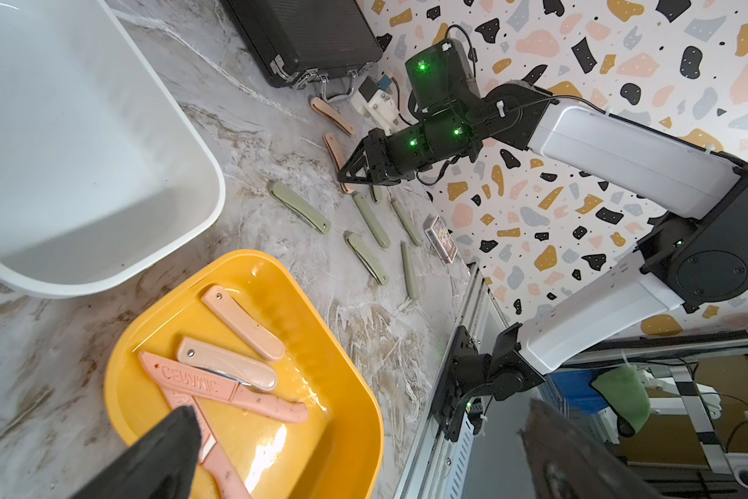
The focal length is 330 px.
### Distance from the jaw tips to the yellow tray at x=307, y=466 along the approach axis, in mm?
Looks like 130 mm.

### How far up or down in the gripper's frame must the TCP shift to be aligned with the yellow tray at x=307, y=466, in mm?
It's 250 mm down in the gripper's frame.

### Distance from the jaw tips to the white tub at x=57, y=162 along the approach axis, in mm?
Looks like 191 mm.

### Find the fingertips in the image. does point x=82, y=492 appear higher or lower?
Point x=82, y=492 is lower in the image.

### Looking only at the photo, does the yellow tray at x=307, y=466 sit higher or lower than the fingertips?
In the photo, the yellow tray at x=307, y=466 appears lower than the fingertips.

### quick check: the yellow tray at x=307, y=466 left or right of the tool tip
Confirmed: left.

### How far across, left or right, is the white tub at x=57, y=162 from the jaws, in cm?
That's 23.8 cm to the left.

